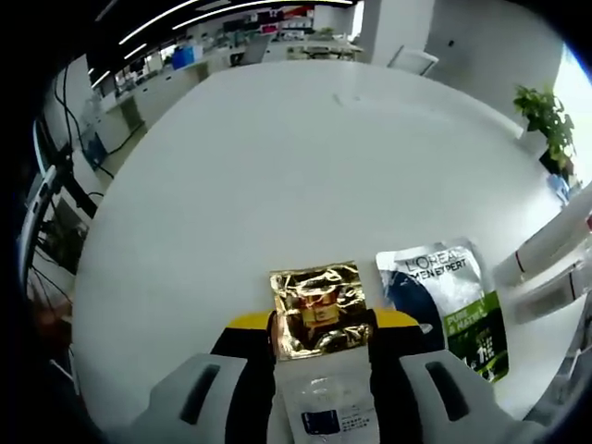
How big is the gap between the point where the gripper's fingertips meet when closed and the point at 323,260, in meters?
0.04

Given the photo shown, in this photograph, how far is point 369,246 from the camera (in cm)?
15.4

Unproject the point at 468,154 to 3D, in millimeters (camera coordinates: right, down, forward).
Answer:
(273, -129, 254)

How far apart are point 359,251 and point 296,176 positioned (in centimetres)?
9.9

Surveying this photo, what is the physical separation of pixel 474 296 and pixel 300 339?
154 millimetres

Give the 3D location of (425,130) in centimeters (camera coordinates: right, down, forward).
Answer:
(19.5, -17.1, 27.7)

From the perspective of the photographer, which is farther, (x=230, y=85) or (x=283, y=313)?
(x=230, y=85)

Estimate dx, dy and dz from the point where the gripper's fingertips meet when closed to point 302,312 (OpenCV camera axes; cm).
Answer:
(-0.7, 0.8, 0.1)

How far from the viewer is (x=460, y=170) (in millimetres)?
223

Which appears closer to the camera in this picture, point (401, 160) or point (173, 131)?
point (401, 160)

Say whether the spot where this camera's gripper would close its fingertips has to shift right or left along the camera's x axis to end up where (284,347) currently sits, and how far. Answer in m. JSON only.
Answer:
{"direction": "left", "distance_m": 0.018}

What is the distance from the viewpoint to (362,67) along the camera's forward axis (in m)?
0.58

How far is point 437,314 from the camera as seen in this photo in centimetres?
11.8

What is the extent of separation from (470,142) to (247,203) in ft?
1.41

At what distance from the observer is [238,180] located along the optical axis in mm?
190

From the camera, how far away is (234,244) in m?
0.15

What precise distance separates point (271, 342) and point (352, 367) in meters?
0.06

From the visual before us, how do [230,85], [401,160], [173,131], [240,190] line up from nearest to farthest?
[240,190] → [401,160] → [173,131] → [230,85]

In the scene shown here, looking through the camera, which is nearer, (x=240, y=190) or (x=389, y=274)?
(x=389, y=274)

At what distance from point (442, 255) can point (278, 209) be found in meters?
0.15

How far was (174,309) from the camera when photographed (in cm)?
11.7

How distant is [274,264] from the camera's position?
0.472 feet

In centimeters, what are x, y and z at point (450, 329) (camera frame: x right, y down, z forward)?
(10.4, 7.9, 11.0)

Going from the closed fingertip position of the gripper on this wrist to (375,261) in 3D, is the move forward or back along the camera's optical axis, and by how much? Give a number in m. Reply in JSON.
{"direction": "forward", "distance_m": 0.023}

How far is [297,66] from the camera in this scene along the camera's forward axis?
52.4cm

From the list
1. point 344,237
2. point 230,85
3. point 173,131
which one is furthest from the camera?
point 230,85

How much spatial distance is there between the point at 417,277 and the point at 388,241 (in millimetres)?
39
